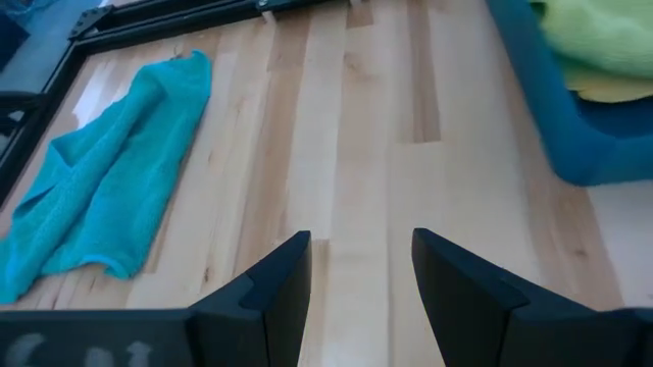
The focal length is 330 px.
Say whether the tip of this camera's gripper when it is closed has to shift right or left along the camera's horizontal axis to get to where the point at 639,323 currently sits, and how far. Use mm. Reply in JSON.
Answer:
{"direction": "right", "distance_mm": 23}

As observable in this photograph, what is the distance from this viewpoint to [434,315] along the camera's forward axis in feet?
0.291

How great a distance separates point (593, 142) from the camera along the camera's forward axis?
187mm

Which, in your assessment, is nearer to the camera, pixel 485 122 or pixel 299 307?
pixel 299 307

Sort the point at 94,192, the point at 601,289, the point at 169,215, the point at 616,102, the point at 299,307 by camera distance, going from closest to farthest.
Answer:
the point at 299,307 → the point at 601,289 → the point at 616,102 → the point at 169,215 → the point at 94,192

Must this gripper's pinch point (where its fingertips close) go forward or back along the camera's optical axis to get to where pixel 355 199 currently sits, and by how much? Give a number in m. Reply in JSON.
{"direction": "forward", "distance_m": 0.151}

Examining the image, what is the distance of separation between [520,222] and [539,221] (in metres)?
0.011

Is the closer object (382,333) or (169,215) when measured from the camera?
(382,333)

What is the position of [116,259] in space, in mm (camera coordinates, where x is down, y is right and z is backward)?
(60, -178, -274)

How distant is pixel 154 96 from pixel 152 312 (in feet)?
1.332

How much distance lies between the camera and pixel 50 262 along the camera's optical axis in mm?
309

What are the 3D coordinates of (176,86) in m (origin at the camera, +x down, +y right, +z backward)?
(-0.116, -0.175, -0.375)

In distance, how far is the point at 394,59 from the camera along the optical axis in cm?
31.7

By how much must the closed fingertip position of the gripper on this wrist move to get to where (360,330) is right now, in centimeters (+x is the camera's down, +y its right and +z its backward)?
(7.5, 1.0, -10.6)

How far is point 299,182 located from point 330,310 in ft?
0.353

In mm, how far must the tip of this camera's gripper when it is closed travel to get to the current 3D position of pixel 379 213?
143

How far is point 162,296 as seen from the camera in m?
0.268

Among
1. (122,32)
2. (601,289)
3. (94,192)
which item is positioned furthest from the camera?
(122,32)

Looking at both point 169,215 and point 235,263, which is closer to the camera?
point 235,263

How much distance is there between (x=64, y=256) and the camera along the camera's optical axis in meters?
0.305

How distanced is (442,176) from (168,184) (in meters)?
0.249

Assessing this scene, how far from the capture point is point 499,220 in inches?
8.80

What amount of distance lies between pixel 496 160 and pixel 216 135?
0.850ft

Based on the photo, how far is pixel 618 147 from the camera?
18.2 cm

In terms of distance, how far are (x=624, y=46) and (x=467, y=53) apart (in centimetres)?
11.3

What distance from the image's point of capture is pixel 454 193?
0.241m

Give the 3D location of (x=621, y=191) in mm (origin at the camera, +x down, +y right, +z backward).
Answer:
(2, 188, -211)
